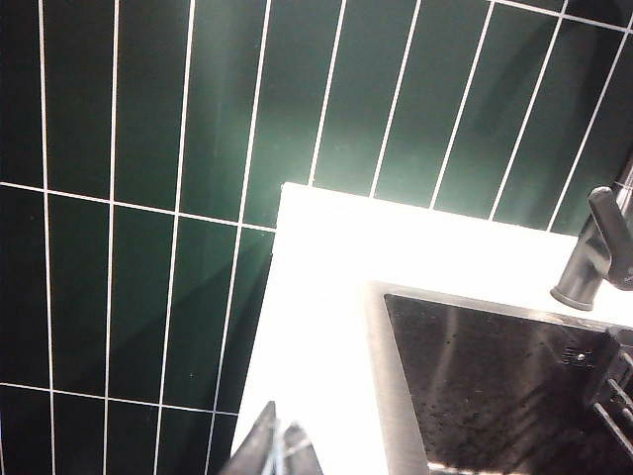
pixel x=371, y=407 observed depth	29 centimeters
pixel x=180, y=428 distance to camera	68 centimeters
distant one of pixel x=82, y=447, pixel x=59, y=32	Pixel x=82, y=447
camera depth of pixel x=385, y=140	52 centimeters
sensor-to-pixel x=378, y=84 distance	50 centimeters
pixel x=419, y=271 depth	51 centimeters
